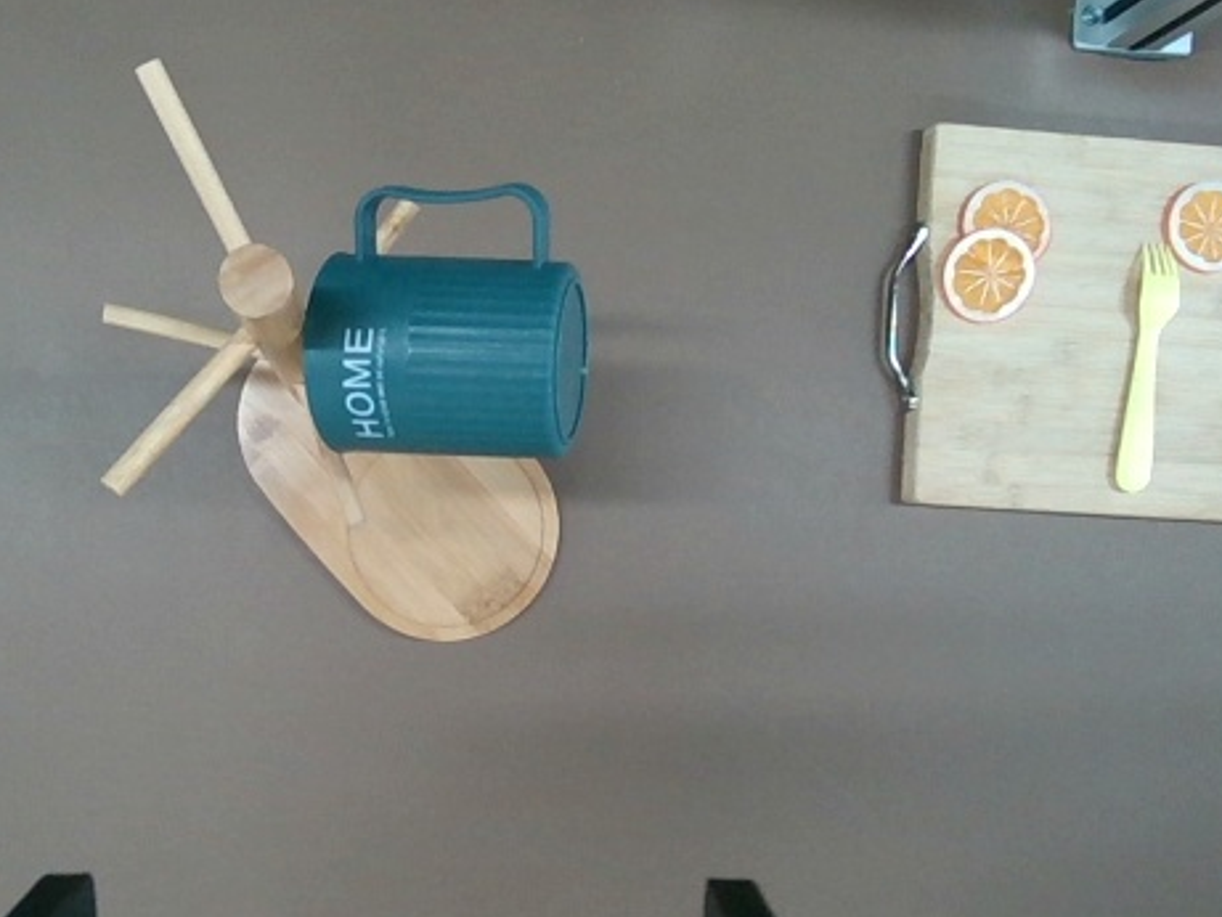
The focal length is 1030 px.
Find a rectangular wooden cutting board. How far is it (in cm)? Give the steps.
Pixel: (1053, 406)
Edge pixels: (1086, 515), (1107, 139)
Span in pixels = √((1107 − 1086)² + (515 − 139)²) = 377 px
Real span ≈ 23.9 cm
Depth = focal length × real span ÷ span in pixels = 1030 × 23.9 ÷ 377 = 65.3 cm
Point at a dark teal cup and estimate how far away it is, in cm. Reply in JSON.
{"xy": [457, 356], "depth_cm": 38.0}
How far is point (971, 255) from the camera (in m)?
0.635
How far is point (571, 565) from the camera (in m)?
0.642
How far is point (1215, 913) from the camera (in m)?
0.688
